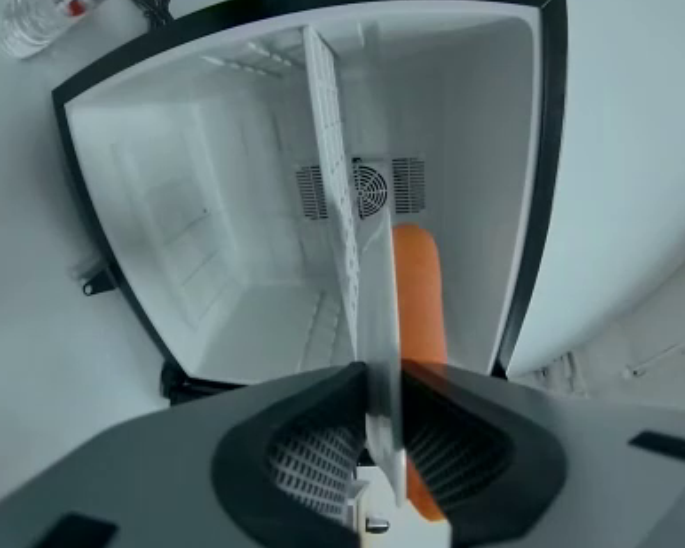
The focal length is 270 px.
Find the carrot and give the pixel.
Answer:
[419, 291]

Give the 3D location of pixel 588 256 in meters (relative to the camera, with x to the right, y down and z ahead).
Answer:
(1.138, -0.042, 0.951)

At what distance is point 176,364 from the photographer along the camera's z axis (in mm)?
365

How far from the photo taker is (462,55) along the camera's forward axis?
19.5 centimetres

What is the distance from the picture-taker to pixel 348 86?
308 millimetres

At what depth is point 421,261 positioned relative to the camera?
14.4cm

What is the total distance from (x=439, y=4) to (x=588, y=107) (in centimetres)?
72.6

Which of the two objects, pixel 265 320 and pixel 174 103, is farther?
pixel 265 320

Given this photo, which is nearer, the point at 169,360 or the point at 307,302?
the point at 169,360

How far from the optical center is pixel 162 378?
1.192ft

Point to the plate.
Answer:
[382,359]

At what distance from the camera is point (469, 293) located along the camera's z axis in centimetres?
32.3

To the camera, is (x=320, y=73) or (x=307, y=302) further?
(x=307, y=302)

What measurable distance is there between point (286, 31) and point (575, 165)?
91.0 cm

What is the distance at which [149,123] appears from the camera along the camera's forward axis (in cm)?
28.4

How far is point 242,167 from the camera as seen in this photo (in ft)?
1.303

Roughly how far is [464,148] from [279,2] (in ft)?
0.806

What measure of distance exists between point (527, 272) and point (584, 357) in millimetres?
3125

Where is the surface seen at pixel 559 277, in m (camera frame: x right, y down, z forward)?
(1.074, 0.054, 1.091)
